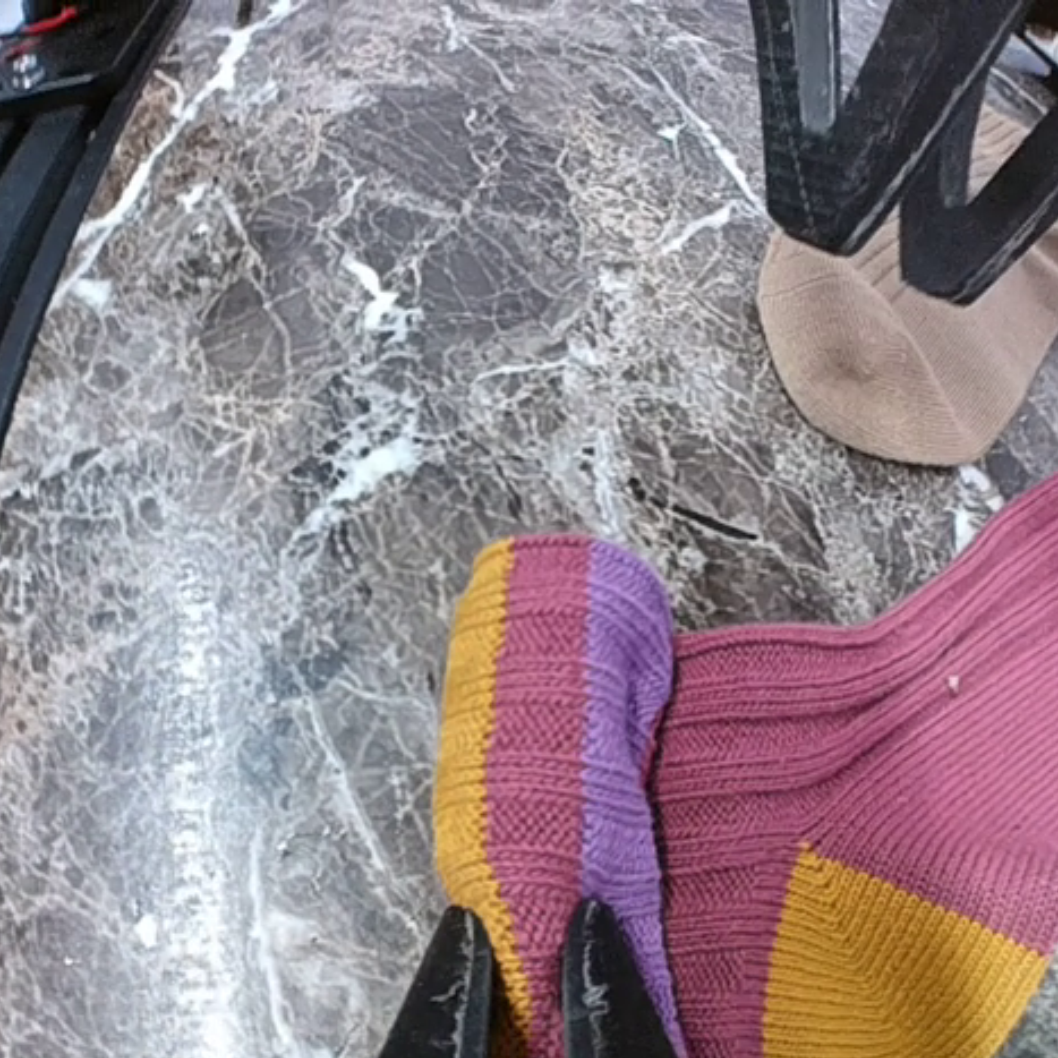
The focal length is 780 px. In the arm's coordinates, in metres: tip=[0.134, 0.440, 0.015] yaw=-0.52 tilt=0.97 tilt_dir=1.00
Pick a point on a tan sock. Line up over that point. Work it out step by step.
Tan sock: at (909, 340)
Spot straight below the gripper: (521, 940)
Gap right in the picture ≈ 0.086 m
Gap up in the picture ≈ 0.116 m
Picture right, in the arm's axes = (cos(yaw), sin(yaw)) = (cos(-0.52), sin(-0.52)) = (0.868, -0.497)
Picture up, in the arm's axes = (-sin(yaw), cos(yaw)) = (0.497, 0.868)
Move = gap right × picture right + gap up × picture up = 0.086 × (0.868, -0.497) + 0.116 × (0.497, 0.868) = (0.132, 0.058) m
New position = tip + move = (0.134, 0.440) + (0.132, 0.058) = (0.266, 0.498) m
Length of the move = √(0.132² + 0.058²) = 0.144 m
Lined up before the move (within 0.02 m)? 0.144 ≥ 0.02, so no
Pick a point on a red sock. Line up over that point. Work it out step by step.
Red sock: at (932, 751)
Spot straight below the gripper: (521, 940)
Gap right in the picture ≈ 0.068 m
Gap up in the picture ≈ 0.026 m
Picture right, in the arm's axes = (cos(yaw), sin(yaw)) = (cos(-0.52), sin(-0.52)) = (0.868, -0.497)
Picture up, in the arm's axes = (-sin(yaw), cos(yaw)) = (0.497, 0.868)
Move = gap right × picture right + gap up × picture up = 0.068 × (0.868, -0.497) + 0.026 × (0.497, 0.868) = (0.072, -0.011) m
New position = tip + move = (0.134, 0.440) + (0.072, -0.011) = (0.206, 0.429) m
Length of the move = √(0.072² + (-0.011)²) = 0.073 m
Lined up before the move (within 0.02 m)? 0.073 ≥ 0.02, so no
